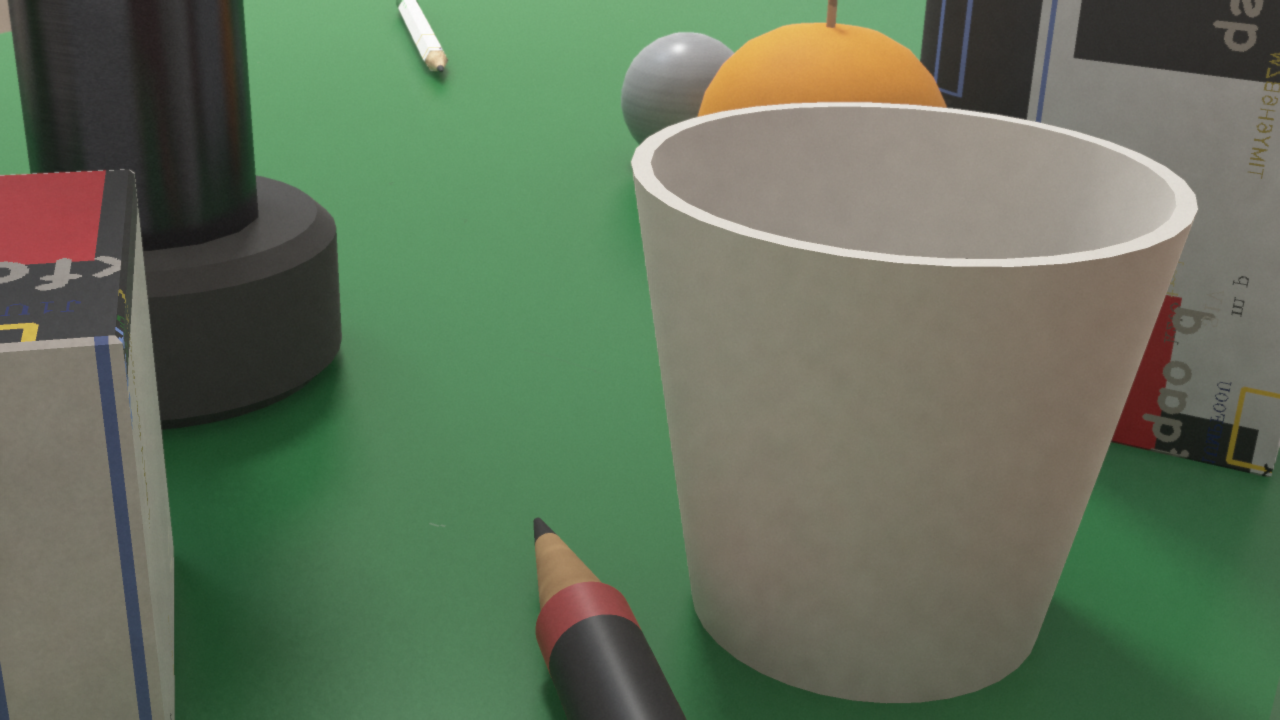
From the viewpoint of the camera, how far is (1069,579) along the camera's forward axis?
0.909 ft

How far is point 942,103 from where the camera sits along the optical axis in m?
0.408

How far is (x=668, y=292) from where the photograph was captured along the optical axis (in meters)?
0.228

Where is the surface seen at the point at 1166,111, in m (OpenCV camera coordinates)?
(0.102, -0.048, 0.299)

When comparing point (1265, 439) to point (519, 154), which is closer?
point (1265, 439)

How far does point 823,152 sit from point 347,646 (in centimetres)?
11.9

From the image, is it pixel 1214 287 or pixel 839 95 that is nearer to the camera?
pixel 1214 287

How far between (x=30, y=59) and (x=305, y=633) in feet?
0.442

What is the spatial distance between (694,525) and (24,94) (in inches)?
6.69

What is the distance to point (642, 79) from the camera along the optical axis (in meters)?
0.489

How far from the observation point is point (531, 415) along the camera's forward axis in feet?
1.090

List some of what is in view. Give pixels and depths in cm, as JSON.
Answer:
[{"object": "cup", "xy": [893, 383], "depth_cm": 20.9}]

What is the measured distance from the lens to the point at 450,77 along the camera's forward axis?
2.009 ft

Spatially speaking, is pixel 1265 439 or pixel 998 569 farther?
pixel 1265 439

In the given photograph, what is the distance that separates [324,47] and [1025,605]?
48.9 centimetres

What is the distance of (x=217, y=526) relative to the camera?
0.934 feet

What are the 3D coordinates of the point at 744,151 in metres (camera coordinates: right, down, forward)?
(0.018, -0.036, 0.268)

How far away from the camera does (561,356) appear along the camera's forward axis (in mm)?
362
